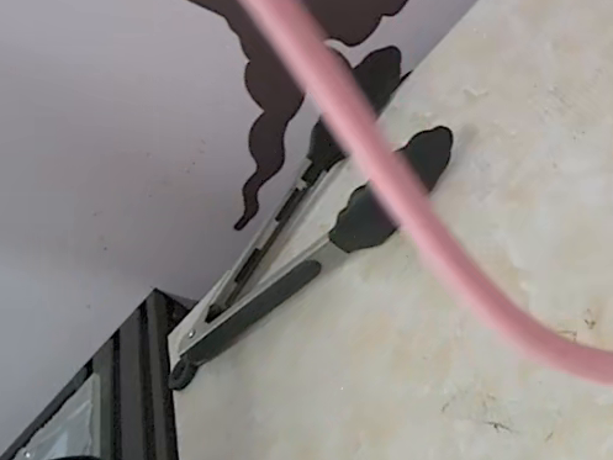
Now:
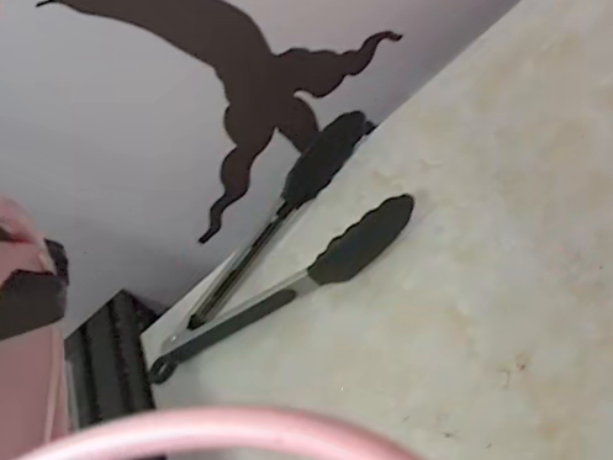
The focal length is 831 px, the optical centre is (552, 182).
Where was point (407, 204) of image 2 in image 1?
[444, 139]
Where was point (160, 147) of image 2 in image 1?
[173, 118]
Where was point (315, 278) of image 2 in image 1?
[340, 243]
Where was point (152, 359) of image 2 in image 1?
[174, 363]
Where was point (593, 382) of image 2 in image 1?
out of view
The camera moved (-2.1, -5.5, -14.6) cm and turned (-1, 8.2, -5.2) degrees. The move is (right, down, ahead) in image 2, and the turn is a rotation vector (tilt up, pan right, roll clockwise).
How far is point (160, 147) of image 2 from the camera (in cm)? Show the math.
Same point in image 1: (173, 118)
Lens distortion: small
With the camera's turn undone = (173, 118) rotated by (1, -8.2, 5.2) degrees = (26, 55)
Parallax in x = 26 - 160 = -134 px
Pixels from centre = 26 - 552 = -526 px
Depth = (focal length * move right - pixels from centre * move ahead) / parallax = (831 * (-2.1) - (-526) * (-14.6)) / (-134) = (-1745.1 - 7679.6) / (-134) = -9424.7 / (-134) = 70.3 cm
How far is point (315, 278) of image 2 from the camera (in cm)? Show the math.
Same point in image 1: (340, 243)
Lens distortion: small
With the camera's turn undone = (340, 243) rotated by (1, -8.2, 5.2) degrees = (204, 205)
Parallax in x = 204 - 315 = -111 px
Pixels from centre = 204 - 552 = -348 px
Depth = (focal length * move right - pixels from centre * move ahead) / parallax = (831 * (-2.1) - (-348) * (-14.6)) / (-111) = (-1745.1 - 5080.8) / (-111) = -6825.9 / (-111) = 61.5 cm
